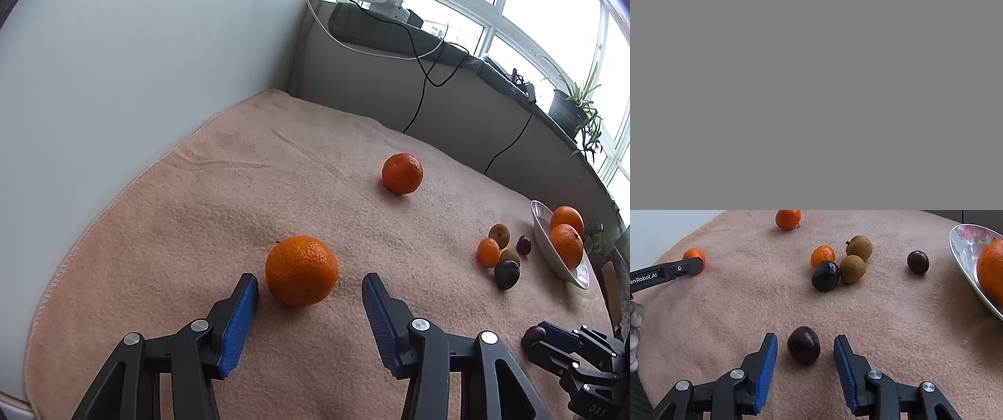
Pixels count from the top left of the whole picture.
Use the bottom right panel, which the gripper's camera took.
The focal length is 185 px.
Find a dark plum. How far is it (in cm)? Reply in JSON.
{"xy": [804, 349], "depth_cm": 11.6}
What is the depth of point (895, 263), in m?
0.181
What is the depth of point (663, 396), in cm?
11.1
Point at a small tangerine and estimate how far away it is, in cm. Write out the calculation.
Position in the image: (823, 256)
Opposite edges: (810, 260), (833, 250)
Size in the image = √((833 − 810)² + (260 − 250)²) = 25 px
Physical size ≈ 2.6 cm
Depth = focal length × physical size ÷ size in the image = 185 × 2.6 ÷ 25 = 19.2 cm
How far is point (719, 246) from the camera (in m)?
0.275
